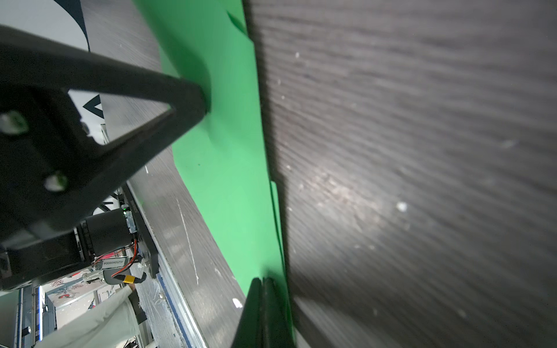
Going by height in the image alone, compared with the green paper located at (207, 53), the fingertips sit lower.
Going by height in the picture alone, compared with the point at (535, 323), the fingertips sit higher.
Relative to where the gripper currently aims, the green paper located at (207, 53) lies 1 inch left and 4 inches up.
